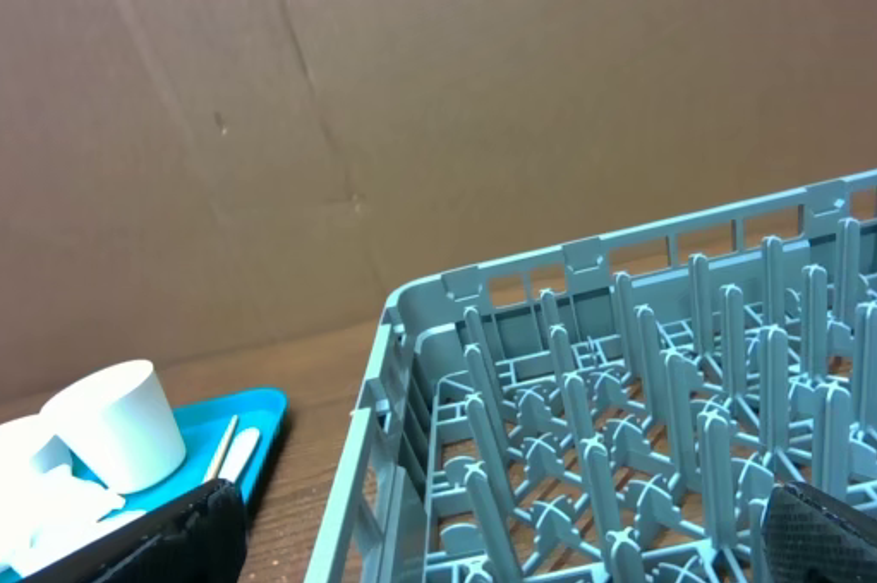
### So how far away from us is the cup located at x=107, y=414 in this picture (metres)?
It's roughly 0.388 m from the lens.

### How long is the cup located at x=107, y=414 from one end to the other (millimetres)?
I make the cup located at x=107, y=414 about 99 mm.

